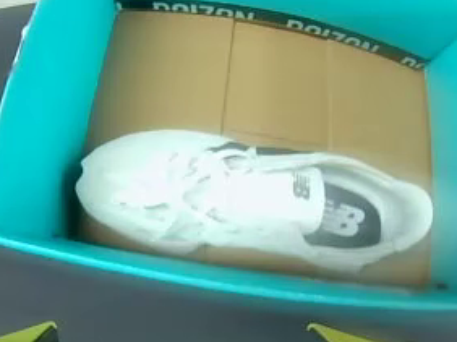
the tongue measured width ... 0.036m.
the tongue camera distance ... 0.225m.
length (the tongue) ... 0.076m.
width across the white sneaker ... 0.072m.
